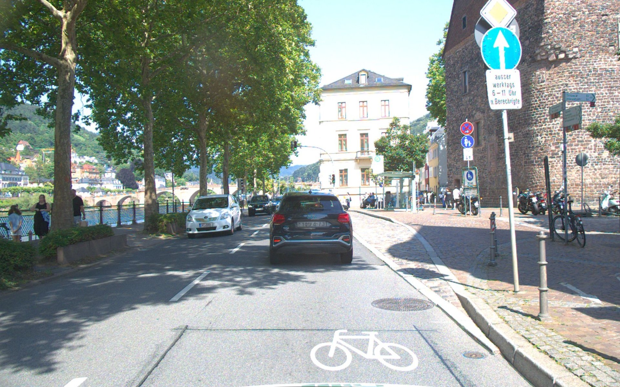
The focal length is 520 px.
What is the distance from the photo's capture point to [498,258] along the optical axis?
10514 mm

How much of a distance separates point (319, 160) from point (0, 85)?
48078 mm

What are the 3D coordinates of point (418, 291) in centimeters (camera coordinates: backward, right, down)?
(-795, 158, 147)

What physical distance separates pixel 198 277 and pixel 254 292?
2.06 metres

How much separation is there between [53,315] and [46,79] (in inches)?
700

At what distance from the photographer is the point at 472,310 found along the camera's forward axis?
6.47m

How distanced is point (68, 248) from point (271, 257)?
5035mm

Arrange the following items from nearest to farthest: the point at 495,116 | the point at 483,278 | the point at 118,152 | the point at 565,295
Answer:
the point at 565,295, the point at 483,278, the point at 118,152, the point at 495,116

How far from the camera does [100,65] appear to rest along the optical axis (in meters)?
20.2

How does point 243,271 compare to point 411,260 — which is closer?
point 243,271

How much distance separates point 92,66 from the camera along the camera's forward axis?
19490mm

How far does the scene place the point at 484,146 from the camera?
4362cm

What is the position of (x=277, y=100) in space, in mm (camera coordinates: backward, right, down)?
(-30885, -2208, -5105)

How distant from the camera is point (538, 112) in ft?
118

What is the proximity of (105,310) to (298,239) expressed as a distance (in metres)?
4.16

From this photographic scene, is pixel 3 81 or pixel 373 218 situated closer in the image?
pixel 3 81

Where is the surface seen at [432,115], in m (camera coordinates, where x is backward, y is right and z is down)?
(-72.48, 16.31, -9.90)

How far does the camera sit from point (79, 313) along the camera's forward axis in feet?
23.0

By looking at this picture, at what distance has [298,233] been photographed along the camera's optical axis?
10425 millimetres

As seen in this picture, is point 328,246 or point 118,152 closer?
point 328,246

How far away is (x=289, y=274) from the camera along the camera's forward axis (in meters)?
9.59

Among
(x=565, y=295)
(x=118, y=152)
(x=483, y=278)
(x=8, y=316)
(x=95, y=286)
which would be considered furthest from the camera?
(x=118, y=152)

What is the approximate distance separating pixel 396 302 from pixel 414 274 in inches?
83.4
